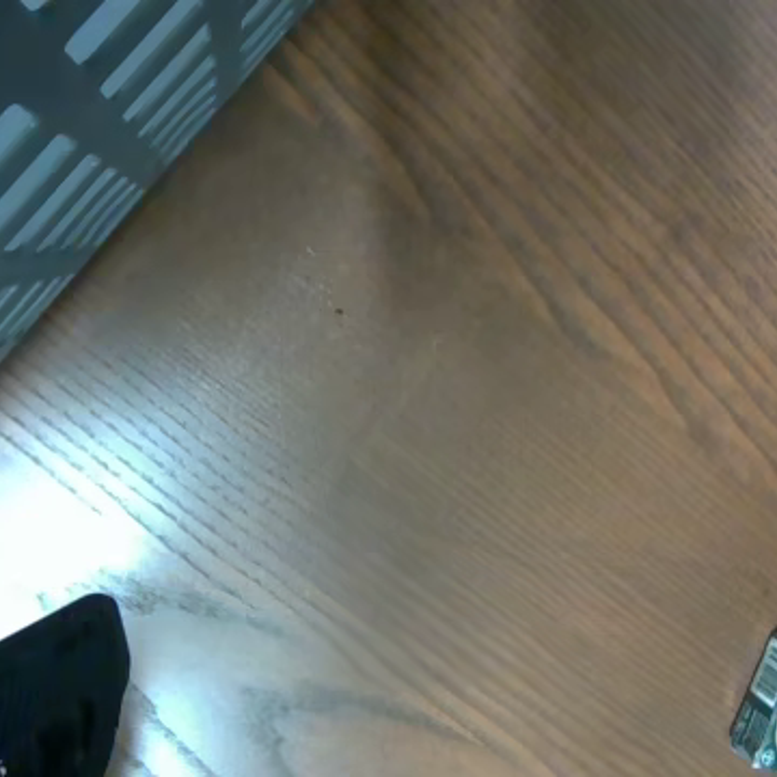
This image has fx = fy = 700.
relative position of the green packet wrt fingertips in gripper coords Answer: Right: 16.0 centimetres, then down: 24.0 centimetres, then forward: 17.2 centimetres.
